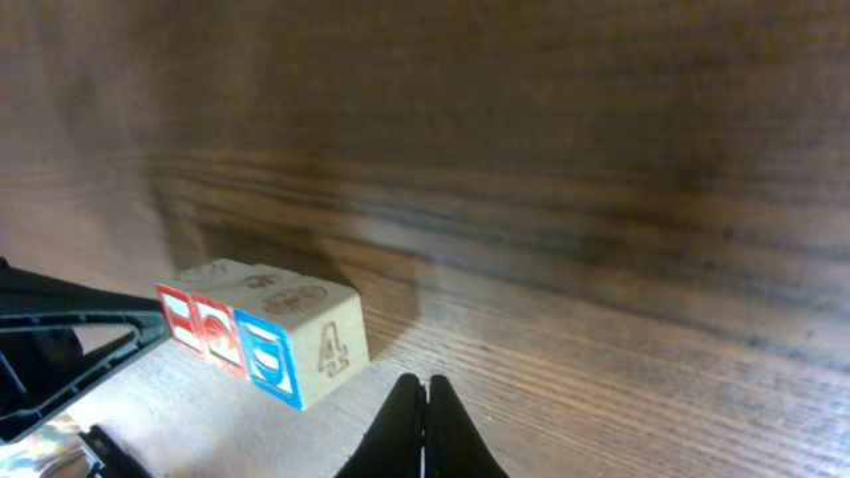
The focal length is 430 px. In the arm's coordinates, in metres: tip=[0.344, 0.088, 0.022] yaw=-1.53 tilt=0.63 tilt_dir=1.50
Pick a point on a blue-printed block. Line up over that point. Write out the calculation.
Blue-printed block: at (272, 376)
Spot straight below the gripper: (488, 332)
Offset right in the image ≈ -0.057 m
Offset up in the image ≈ -0.023 m
Image right, in the arm's axes = (cos(yaw), sin(yaw)) = (cos(-1.53), sin(-1.53)) = (0.041, -0.999)
Image up, in the arm's axes = (-sin(yaw), cos(yaw)) = (0.999, 0.041)
Move = offset right × image right + offset up × image up = -0.057 × (0.041, -0.999) + (-0.023) × (0.999, 0.041) = (-0.025, 0.056) m
New position = tip + move = (0.344, 0.088) + (-0.025, 0.056) = (0.319, 0.144) m
Length of the move = √((-0.025)² + 0.056²) = 0.061 m
Lined up already (within 0.02 m)? 0.061 ≥ 0.02, so no
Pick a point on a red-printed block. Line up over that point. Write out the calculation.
Red-printed block: at (178, 310)
Spot straight below the gripper: (488, 332)
Offset right in the image ≈ -0.118 m
Offset up in the image ≈ -0.020 m, ignoring height (the point only appears above the landing spot because of the viewpoint)
Image right, in the arm's axes = (cos(yaw), sin(yaw)) = (cos(-1.53), sin(-1.53)) = (0.041, -0.999)
Image up, in the arm's axes = (-sin(yaw), cos(yaw)) = (0.999, 0.041)
Move = offset right × image right + offset up × image up = -0.118 × (0.041, -0.999) + (-0.020) × (0.999, 0.041) = (-0.025, 0.117) m
New position = tip + move = (0.344, 0.088) + (-0.025, 0.117) = (0.319, 0.205) m
Length of the move = √((-0.025)² + 0.117²) = 0.120 m
Lined up already (within 0.02 m)? 0.120 ≥ 0.02, so no
